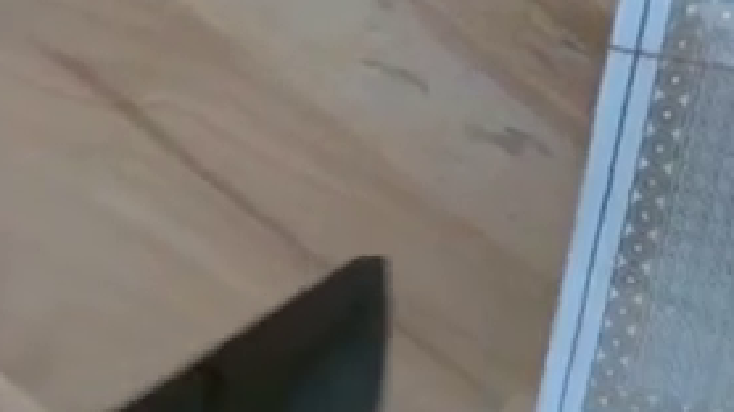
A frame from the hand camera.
Has the spot at (x=262, y=270) got more than 9.8 cm of space between it and the camera? (yes/no) yes
What distance separates the spot at (x=524, y=302) from the camera? 16.3 cm
camera-to-spot at (x=621, y=386) minus camera-to-spot at (x=159, y=394)? 8.8 cm
I'd like the distance from the camera to the spot at (x=568, y=228). 15.7 cm
What's the range from the camera to the spot at (x=516, y=357)? 16.7 cm
Distance of the spot at (x=590, y=54) from the lens? 14.8 cm
